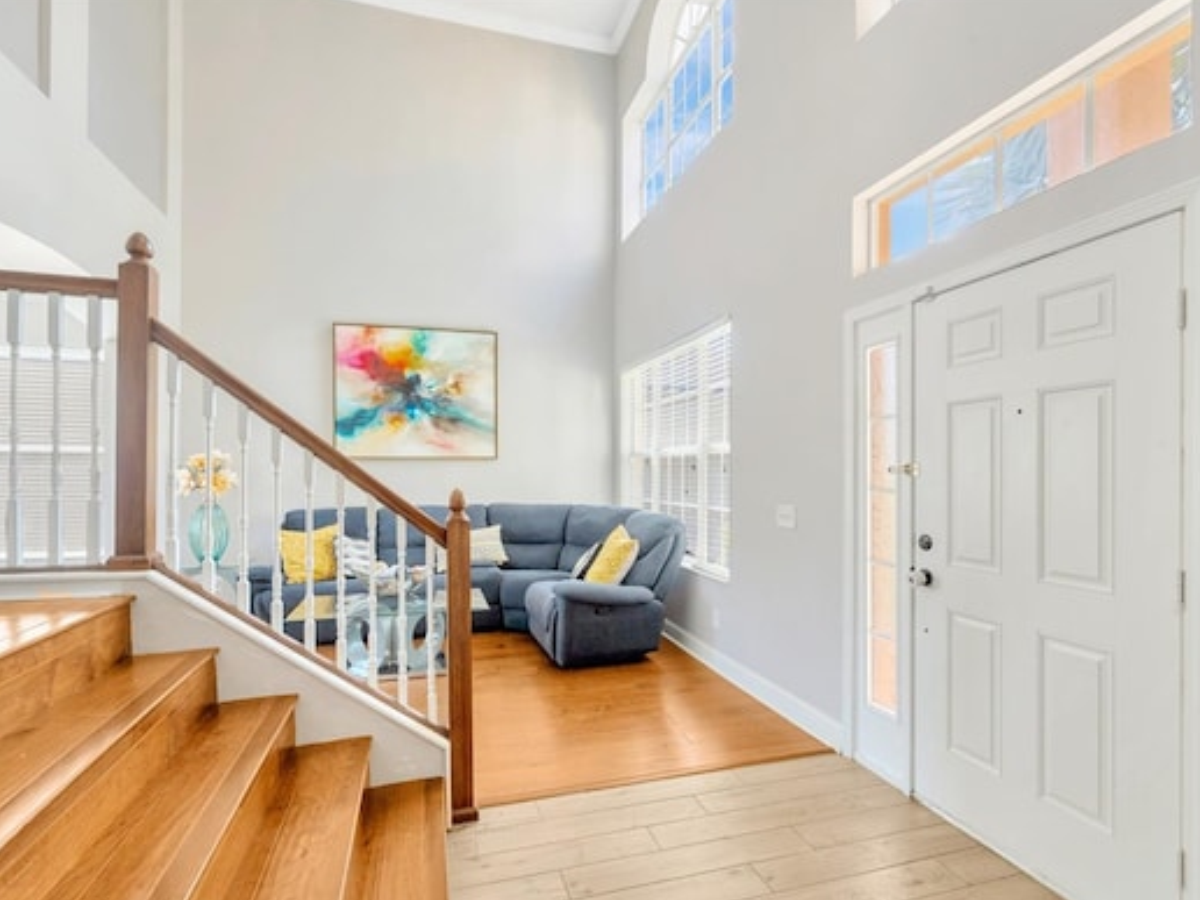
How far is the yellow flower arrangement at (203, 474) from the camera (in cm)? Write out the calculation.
Opposite edges: (177, 474), (236, 474)
Physical size: about 31.4 cm
Size in pixels = 236 - 177 = 59 px
Focal length: about 610 px
Depth = focal length * physical size / size in pixels = 610 * 31.4 / 59 = 324.6 cm
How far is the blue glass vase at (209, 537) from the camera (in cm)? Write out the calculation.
Opposite edges: (216, 503), (216, 564)
Physical size: about 32.5 cm
Size in pixels = 564 - 503 = 61 px
Depth = focal length * physical size / size in pixels = 610 * 32.5 / 61 = 325.0 cm
